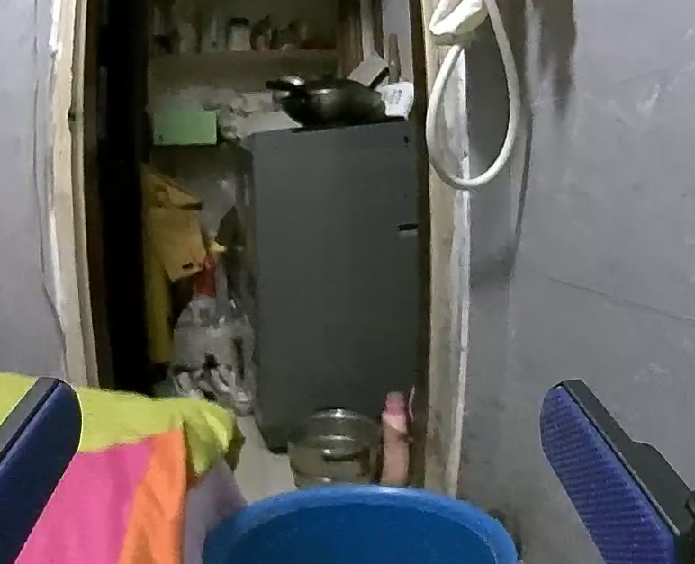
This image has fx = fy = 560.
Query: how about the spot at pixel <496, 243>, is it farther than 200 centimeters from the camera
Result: no
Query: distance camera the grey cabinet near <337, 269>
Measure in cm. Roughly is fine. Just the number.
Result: 139
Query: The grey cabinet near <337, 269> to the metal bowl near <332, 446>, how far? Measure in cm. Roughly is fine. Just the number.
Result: 44
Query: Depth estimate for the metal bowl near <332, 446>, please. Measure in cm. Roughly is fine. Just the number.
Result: 128
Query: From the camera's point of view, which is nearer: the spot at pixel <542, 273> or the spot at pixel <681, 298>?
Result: spot at pixel <681, 298>
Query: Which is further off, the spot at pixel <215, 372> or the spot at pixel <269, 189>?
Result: spot at pixel <215, 372>
